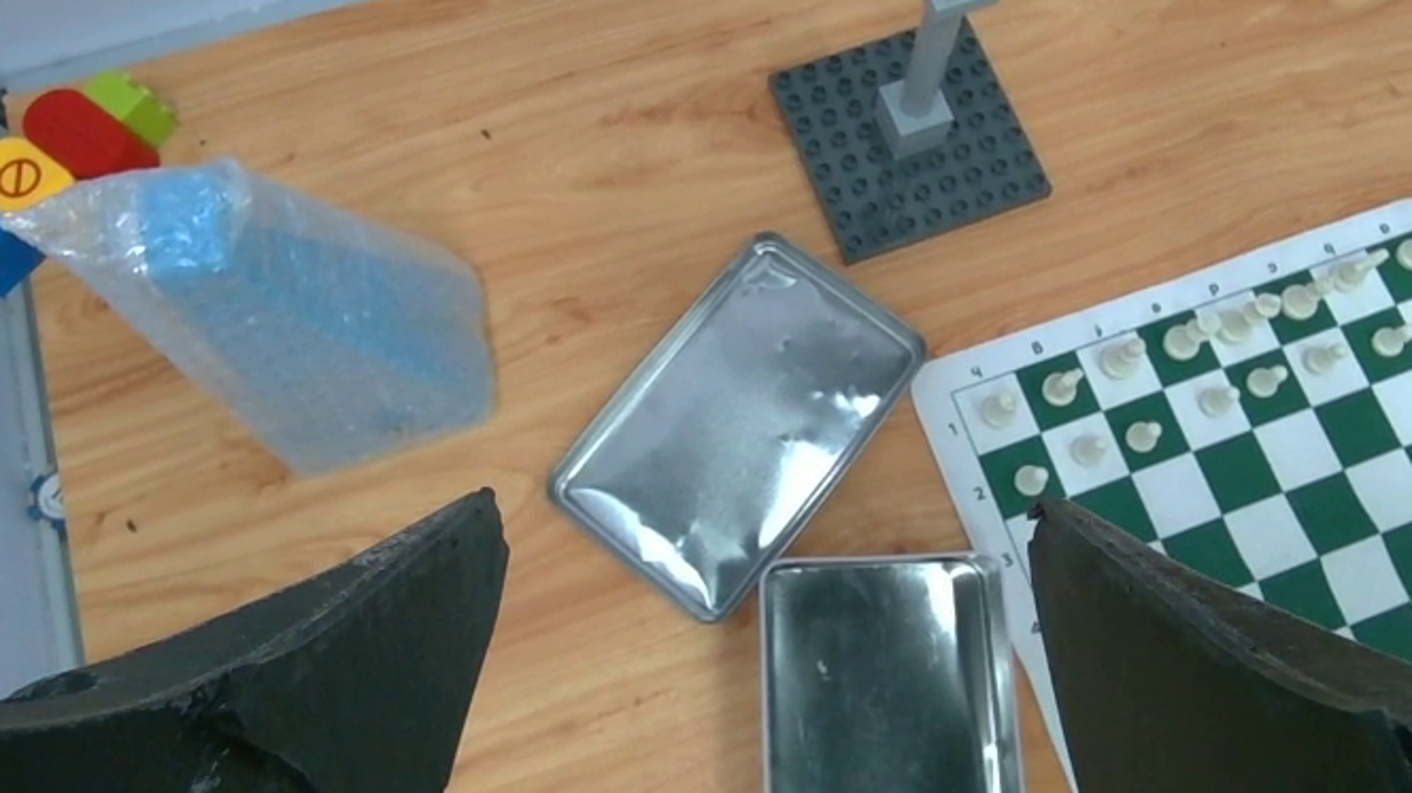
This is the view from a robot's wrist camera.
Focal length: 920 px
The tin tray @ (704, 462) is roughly 122mm across.
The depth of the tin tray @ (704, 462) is 492mm.
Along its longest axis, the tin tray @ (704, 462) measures 193mm.
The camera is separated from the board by 489mm.
